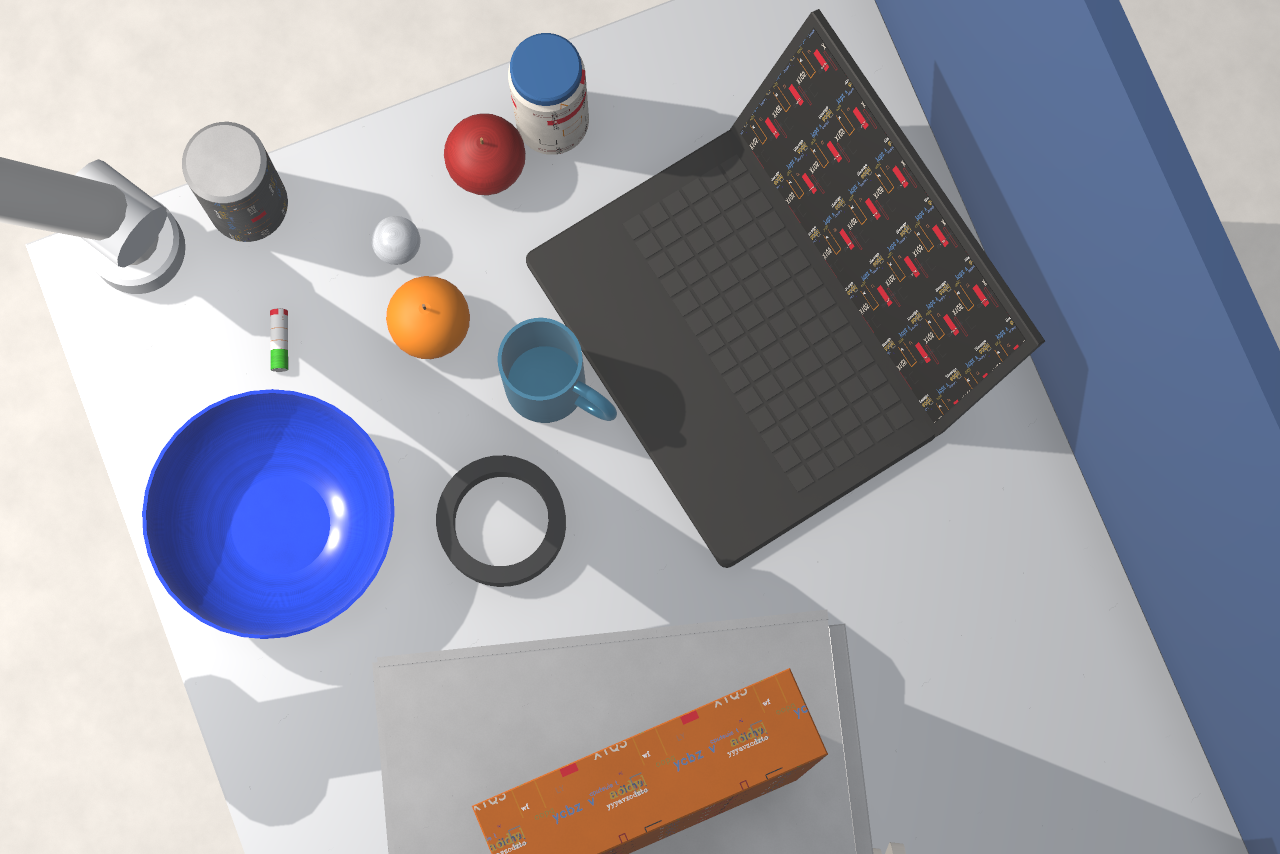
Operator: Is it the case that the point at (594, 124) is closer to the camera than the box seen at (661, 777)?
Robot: Nope
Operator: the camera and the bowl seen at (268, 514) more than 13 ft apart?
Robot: Nope
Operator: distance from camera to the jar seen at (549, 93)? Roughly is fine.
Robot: 6 ft
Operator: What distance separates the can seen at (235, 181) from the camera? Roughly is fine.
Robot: 6 ft
